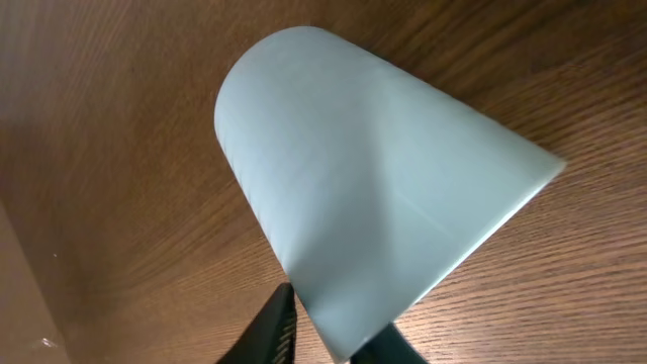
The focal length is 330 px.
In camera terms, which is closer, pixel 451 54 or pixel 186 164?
pixel 451 54

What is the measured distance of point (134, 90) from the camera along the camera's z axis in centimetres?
23.8

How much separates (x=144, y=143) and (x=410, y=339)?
0.227 meters

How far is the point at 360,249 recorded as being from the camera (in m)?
0.077

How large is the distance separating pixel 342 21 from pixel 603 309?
0.138 metres

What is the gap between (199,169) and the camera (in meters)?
0.214

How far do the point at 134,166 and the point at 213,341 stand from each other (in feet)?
0.505

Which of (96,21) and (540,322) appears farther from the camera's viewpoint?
(96,21)

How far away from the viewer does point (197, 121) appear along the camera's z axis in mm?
204

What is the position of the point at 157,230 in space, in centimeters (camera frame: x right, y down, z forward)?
(-13.8, 3.8, 26.8)

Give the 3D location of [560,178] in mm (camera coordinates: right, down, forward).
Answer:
(74, -2, 103)

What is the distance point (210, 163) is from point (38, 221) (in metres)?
0.460

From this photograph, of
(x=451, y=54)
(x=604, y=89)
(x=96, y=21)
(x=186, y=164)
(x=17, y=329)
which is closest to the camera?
(x=604, y=89)

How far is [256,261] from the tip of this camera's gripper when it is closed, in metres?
0.115

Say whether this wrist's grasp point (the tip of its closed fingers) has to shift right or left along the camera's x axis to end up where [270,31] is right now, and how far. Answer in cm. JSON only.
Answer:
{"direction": "left", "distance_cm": 2.5}

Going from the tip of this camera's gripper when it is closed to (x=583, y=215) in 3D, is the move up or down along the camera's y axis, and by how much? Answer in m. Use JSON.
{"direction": "up", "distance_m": 0.024}

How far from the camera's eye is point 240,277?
216mm

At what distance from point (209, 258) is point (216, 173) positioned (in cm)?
6.7

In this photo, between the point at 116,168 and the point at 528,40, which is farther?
the point at 116,168

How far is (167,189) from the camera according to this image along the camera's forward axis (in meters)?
0.244

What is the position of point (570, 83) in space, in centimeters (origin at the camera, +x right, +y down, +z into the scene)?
(7.2, -2.9, 9.6)

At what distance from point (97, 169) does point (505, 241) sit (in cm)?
34.4

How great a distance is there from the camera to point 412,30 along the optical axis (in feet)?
0.387

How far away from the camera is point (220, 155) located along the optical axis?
197 mm

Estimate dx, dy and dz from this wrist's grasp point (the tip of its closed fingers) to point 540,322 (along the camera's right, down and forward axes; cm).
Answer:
(7.8, 1.6, 2.1)

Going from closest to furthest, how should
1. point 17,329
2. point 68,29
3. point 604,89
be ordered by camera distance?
point 604,89 → point 68,29 → point 17,329

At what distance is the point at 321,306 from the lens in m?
0.081
